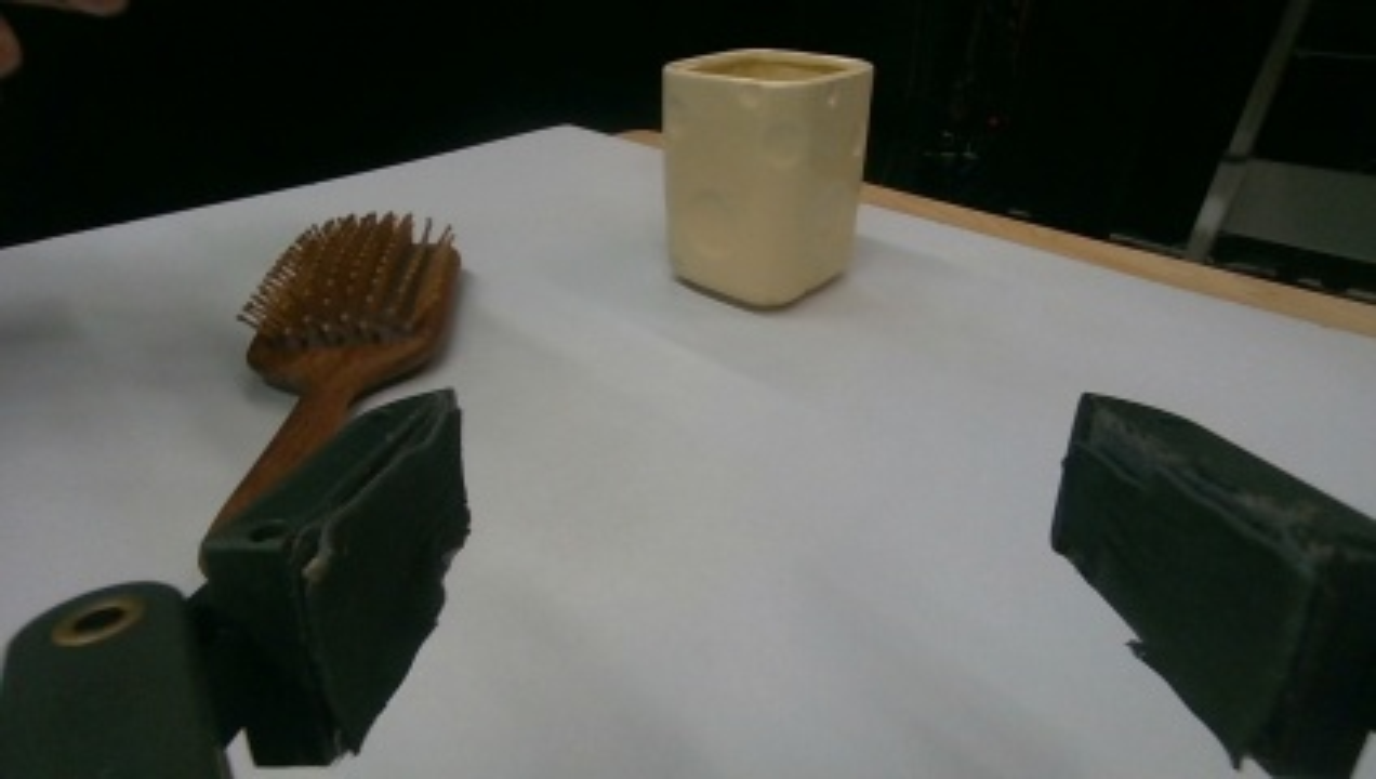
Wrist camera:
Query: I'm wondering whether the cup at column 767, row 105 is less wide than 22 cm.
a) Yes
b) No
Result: a
